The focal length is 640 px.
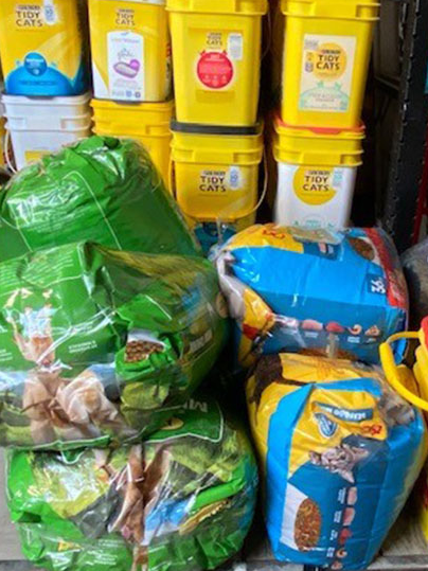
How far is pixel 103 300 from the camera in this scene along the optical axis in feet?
3.26

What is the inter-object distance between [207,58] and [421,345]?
117 cm

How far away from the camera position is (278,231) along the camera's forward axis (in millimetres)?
1413

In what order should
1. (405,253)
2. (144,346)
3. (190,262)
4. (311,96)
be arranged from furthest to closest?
1. (311,96)
2. (405,253)
3. (190,262)
4. (144,346)

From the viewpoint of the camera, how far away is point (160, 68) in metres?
2.10

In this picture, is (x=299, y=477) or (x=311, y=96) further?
(x=311, y=96)

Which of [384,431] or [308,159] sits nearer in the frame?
[384,431]

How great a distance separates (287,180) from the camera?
2.05 metres

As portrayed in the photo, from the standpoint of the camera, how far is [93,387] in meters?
0.97

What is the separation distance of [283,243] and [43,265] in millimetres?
522

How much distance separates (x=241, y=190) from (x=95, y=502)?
131cm

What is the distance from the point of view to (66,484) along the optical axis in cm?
105

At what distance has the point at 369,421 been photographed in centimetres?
104

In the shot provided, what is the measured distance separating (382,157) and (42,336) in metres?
1.89

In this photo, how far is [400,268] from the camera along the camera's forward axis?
142cm

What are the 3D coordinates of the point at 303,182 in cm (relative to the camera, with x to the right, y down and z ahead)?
(28, -33, 205)

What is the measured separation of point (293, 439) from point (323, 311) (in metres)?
0.32

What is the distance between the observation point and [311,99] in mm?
1950

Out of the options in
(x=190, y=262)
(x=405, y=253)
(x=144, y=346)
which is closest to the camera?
(x=144, y=346)

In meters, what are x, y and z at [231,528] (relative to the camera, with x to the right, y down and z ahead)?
(0.03, 0.41, 1.08)

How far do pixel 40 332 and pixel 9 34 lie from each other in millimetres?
1507

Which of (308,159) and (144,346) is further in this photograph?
(308,159)

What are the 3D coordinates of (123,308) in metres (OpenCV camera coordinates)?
(-0.14, 0.04, 1.00)
